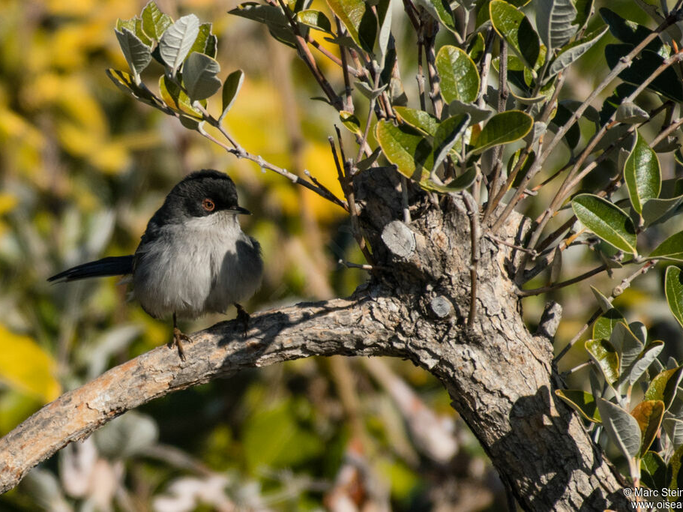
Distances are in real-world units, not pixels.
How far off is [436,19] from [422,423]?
527 cm

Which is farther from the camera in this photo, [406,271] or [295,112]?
[295,112]

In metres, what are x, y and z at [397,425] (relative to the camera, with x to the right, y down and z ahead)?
(0.38, 1.16, 9.88)

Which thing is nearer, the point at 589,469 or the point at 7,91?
the point at 589,469

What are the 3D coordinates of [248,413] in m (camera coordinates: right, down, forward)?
(-0.67, 1.14, 10.45)

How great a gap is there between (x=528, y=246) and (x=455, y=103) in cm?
121

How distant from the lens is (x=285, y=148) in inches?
411

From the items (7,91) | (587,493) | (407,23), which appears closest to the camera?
(587,493)

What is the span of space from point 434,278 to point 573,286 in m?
5.57

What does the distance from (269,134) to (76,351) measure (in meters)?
2.47

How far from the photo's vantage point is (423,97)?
3.94 metres

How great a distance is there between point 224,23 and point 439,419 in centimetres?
299

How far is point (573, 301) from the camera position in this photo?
31.8 ft

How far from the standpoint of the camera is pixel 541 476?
4.05 metres

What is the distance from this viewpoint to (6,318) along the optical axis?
9.61 m

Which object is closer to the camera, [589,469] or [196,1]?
[589,469]

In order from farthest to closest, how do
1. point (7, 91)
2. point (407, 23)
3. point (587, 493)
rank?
1. point (7, 91)
2. point (407, 23)
3. point (587, 493)

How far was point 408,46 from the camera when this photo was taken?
30.7 ft

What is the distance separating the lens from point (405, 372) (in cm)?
1085

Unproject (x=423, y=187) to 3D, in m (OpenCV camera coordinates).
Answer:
(0.19, -0.16, 3.34)

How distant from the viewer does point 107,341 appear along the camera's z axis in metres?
8.26

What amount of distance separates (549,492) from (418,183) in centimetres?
115

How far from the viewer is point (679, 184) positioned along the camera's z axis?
12.5 ft
